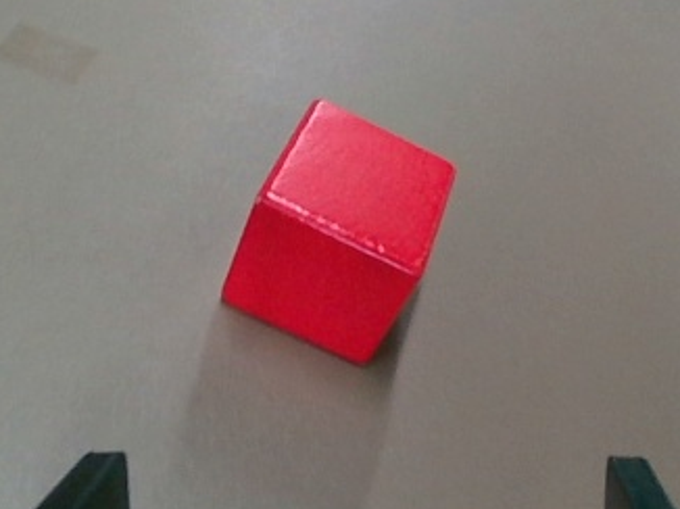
[request] Tell me whether the red block seen at (341, 230) is above or below the gripper axis in the wrist view, and how far. [inches] Use signs: + is up. Answer "n/a" if you can't see it.
[reply] +1.6
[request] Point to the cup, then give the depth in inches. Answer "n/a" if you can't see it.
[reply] n/a
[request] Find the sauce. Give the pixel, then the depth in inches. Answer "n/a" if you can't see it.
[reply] n/a
